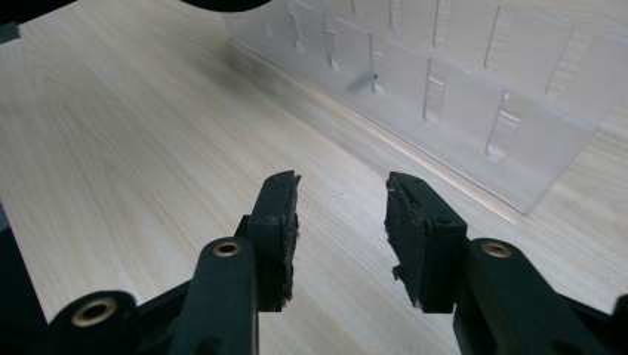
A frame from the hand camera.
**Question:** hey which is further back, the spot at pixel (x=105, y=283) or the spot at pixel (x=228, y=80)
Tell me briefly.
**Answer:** I'd go with the spot at pixel (x=228, y=80).

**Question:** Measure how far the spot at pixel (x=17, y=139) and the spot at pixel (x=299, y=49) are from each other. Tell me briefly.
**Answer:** It comes to 24.5 cm.

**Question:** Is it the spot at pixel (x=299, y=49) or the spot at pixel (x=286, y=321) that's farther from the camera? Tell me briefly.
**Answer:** The spot at pixel (x=299, y=49) sits farther back.

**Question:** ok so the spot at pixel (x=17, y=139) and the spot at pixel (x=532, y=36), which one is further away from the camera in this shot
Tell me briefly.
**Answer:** The spot at pixel (x=17, y=139), I'd say.

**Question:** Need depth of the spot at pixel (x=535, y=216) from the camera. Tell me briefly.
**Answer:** The camera is 17.8 cm from the spot at pixel (x=535, y=216).

